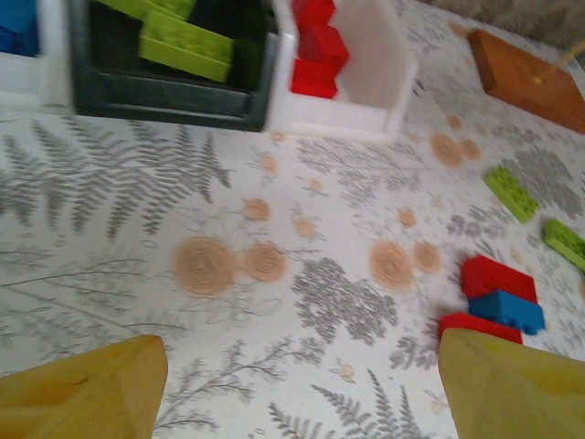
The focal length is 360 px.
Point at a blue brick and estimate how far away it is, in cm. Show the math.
Position in the image: (509, 311)
Edge pixels: (502, 324), (513, 294)
Span in pixels = √((513 - 502)² + (324 - 294)²) = 32 px
Real span ≈ 2.6 cm
Depth = focal length × real span / span in pixels = 360 × 2.6 / 32 = 29.2 cm
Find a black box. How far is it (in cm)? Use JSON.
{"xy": [165, 93], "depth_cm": 22.3}
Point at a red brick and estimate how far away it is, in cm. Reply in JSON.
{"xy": [499, 279], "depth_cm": 29.6}
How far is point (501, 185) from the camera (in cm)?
38.2
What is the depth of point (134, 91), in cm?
21.5
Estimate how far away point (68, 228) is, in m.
0.204
